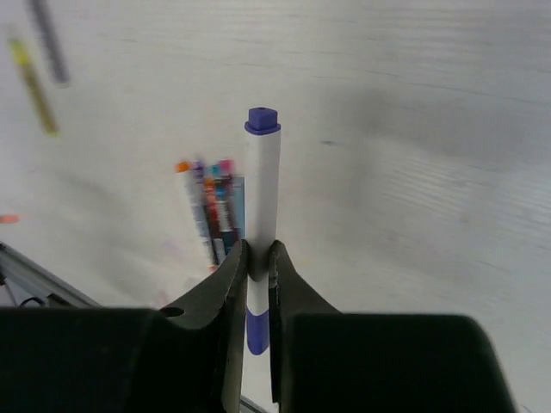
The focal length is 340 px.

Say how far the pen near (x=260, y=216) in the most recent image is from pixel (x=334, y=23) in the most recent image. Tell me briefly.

roughly 13.4 cm

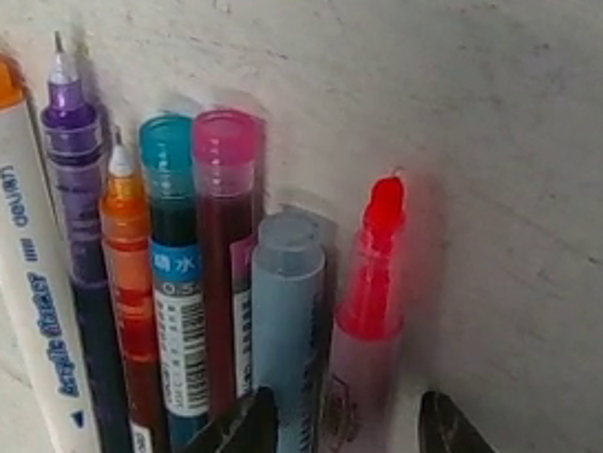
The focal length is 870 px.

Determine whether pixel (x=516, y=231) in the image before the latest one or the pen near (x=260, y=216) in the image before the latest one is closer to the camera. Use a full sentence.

It's the pen near (x=260, y=216) in the image before the latest one.

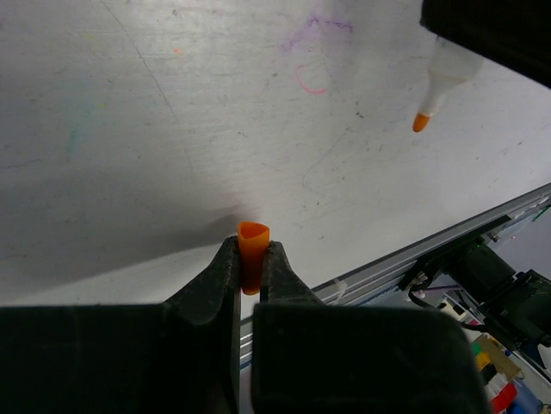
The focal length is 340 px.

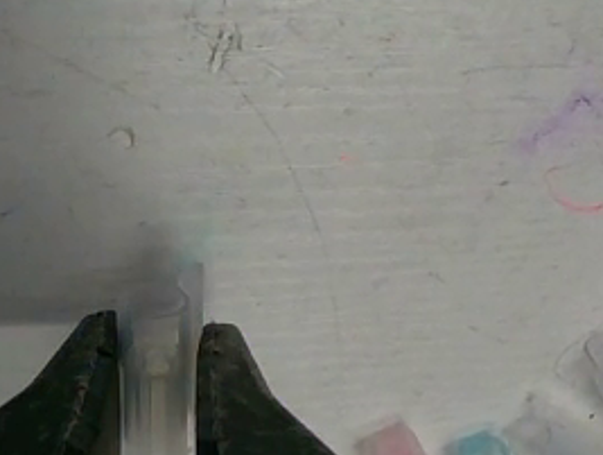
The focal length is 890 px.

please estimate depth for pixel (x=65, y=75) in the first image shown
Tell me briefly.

Estimated at 34.1 cm.

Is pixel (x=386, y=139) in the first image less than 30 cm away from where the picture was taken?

yes

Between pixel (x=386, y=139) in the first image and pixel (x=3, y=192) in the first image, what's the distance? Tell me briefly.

Roughly 62.8 cm.

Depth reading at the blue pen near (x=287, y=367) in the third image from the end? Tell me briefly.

About 14.5 cm.

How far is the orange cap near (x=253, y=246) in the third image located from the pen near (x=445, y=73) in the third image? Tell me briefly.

Best guess: 8.5 cm.

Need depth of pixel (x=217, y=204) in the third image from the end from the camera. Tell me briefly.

Looks like 13.7 cm.

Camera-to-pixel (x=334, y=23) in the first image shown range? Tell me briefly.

That's 19.4 cm.

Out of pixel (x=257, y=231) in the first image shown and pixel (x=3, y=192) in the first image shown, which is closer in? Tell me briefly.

I'd say pixel (x=257, y=231) in the first image shown.

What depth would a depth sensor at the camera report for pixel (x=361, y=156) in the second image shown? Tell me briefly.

Somewhere near 12.7 cm.

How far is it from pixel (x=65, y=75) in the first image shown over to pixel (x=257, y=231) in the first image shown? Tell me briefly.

32.9 cm or so.

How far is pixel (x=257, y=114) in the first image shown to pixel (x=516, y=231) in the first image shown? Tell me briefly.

That's roughly 16.8 cm.

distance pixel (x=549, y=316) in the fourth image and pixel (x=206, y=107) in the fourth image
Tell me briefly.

9.3 cm

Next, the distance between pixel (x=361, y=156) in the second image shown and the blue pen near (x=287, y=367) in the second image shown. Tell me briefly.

That's roughly 4.0 cm.

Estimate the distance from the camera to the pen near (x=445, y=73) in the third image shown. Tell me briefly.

Looks like 8.7 cm.

